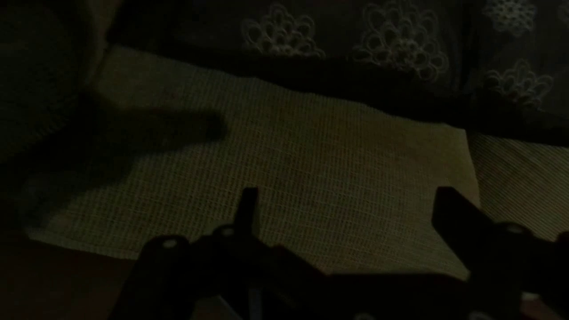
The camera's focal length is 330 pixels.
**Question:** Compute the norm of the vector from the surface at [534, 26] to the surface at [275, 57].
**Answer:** 9.2 inches

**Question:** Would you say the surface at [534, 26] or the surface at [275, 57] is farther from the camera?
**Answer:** the surface at [534, 26]

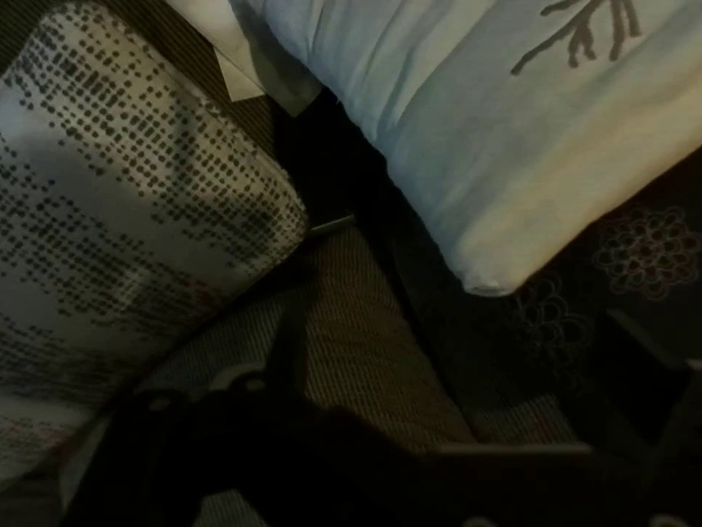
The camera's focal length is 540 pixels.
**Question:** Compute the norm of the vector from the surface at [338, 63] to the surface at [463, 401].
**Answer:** 12.1 inches

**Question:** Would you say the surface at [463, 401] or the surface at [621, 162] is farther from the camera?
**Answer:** the surface at [463, 401]

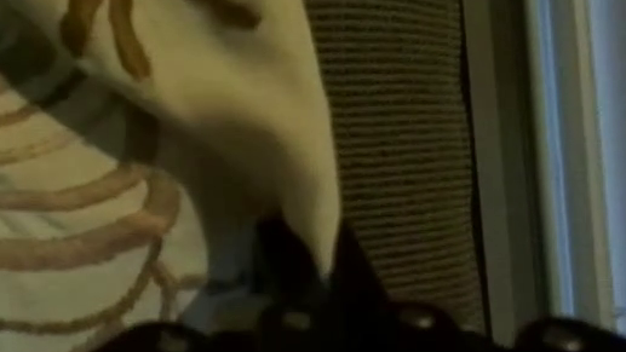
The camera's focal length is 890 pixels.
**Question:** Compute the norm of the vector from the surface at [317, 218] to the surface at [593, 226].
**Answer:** 25.8 inches

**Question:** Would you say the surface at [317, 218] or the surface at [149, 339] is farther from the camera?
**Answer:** the surface at [317, 218]

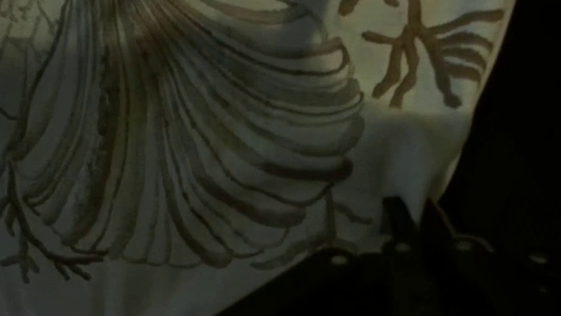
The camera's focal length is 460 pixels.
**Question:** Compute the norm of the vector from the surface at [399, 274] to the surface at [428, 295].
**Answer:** 0.5 inches

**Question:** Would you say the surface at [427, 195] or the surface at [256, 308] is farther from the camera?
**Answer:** the surface at [427, 195]

